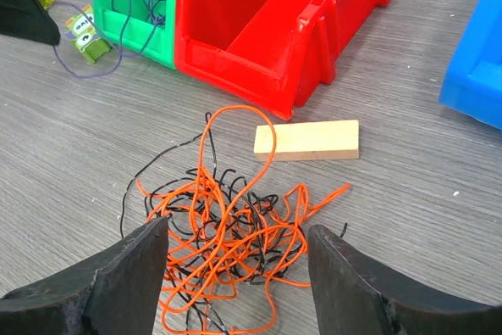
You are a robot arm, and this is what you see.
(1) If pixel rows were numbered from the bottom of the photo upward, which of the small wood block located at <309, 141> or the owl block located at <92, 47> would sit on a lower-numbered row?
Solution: The small wood block
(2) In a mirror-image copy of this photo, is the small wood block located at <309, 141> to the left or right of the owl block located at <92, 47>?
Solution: Left
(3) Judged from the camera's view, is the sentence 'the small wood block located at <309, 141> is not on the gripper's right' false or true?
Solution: False
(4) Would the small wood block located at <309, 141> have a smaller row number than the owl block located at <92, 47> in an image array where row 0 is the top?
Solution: No
